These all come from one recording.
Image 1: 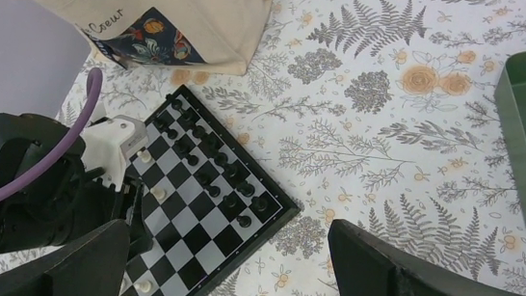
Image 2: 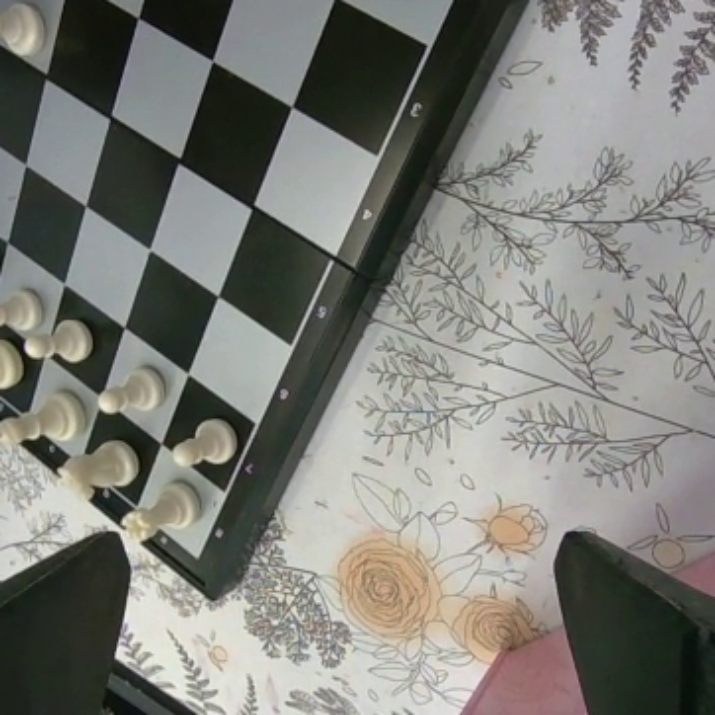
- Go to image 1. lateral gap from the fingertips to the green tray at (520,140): 282mm to the right.
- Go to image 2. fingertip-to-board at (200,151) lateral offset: 44mm to the left.
